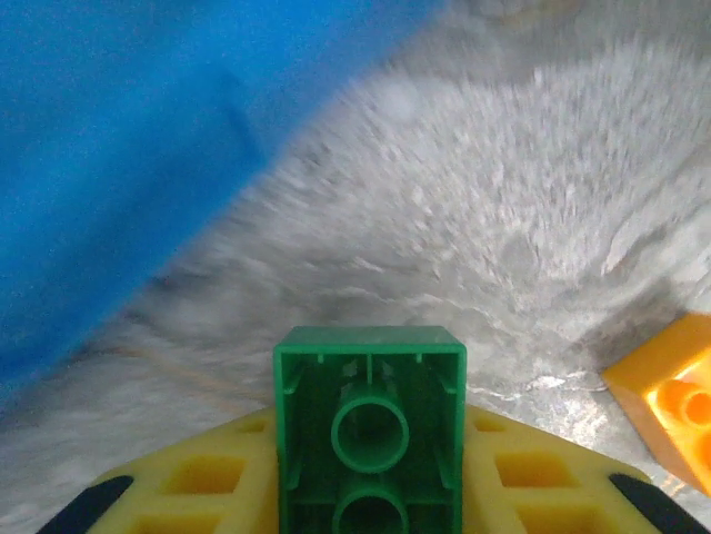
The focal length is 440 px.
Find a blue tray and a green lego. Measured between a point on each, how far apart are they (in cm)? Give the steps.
Blue tray: pixel (147, 108), depth ~ 11.7 cm
Green lego: pixel (371, 397), depth ~ 7.6 cm
Difference in the image plane ~ 8.8 cm
Depth difference = 11.7 - 7.6 = 4.1 cm
Straight-line distance = sqrt(difference in the image plane**2 + depth difference**2) = sqrt(8.8**2 + 4.1**2) = 9.7 cm
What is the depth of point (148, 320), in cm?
12.0
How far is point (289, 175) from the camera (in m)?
0.120
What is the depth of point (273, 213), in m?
0.120
